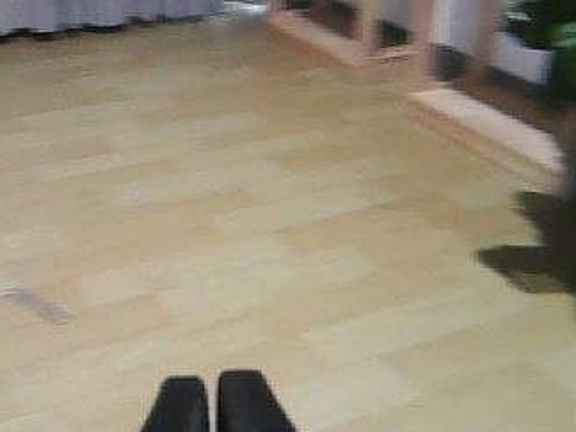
Measured in 3D, the distance from the surface at 185,11 to the surface at 452,111 is 136 centimeters.
The direct distance between the surface at 297,111 and the surface at 424,36 works out to 43 centimeters.
Of the surface at 297,111 and the surface at 553,173, the lower depth value goes to the surface at 553,173.
In this image, the depth of the surface at 185,11 is roughly 352 centimeters.
Depth-wise, of the surface at 324,109 and the surface at 495,187, the nearer is the surface at 495,187.
As far as I can tell, the surface at 452,111 is 263 centimeters from the camera.
